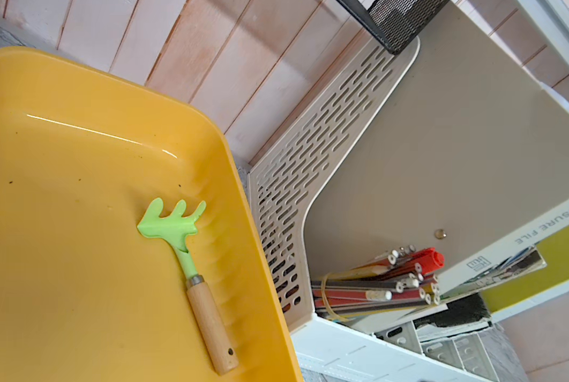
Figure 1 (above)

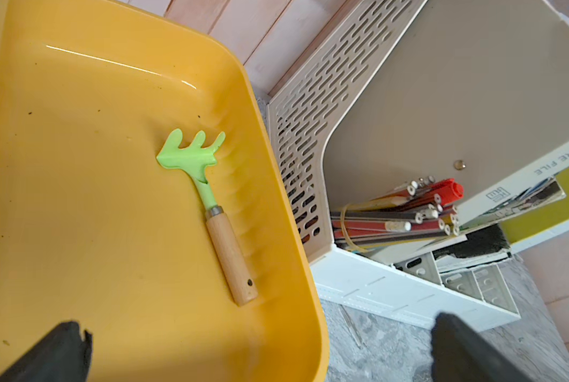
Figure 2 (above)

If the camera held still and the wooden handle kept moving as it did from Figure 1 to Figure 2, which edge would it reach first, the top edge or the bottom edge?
The top edge
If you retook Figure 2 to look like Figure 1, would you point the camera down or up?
Up
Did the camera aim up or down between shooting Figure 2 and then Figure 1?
Up
